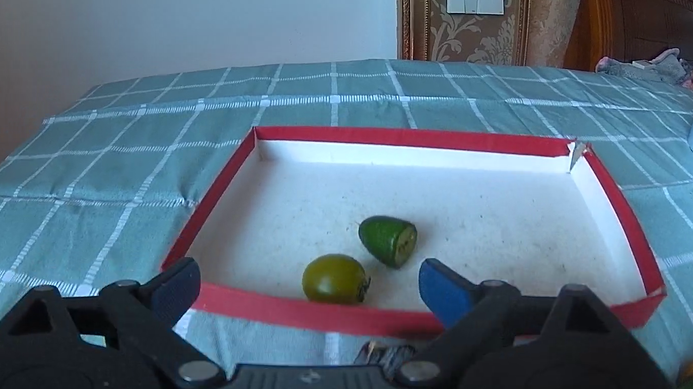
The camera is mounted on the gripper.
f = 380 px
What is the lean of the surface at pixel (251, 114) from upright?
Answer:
90°.
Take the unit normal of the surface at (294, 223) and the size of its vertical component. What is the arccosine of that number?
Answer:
2°.
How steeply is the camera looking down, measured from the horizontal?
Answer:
37°.
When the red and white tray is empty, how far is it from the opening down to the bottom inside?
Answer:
3 centimeters.
